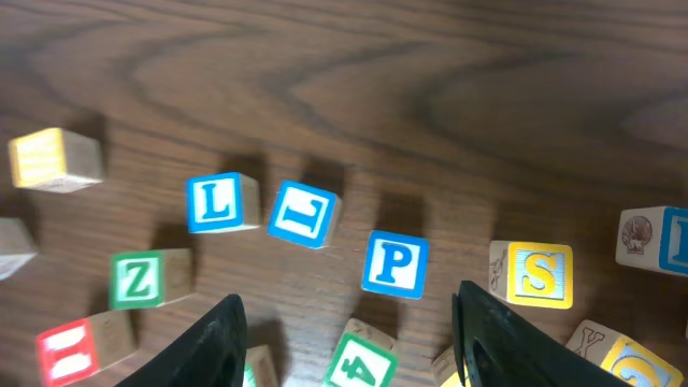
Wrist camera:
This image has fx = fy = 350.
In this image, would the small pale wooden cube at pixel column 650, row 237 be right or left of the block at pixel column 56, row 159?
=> right
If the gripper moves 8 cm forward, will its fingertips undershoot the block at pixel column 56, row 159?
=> yes
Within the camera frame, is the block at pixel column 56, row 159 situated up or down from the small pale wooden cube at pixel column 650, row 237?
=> up
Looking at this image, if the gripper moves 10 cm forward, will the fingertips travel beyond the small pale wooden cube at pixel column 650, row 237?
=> yes
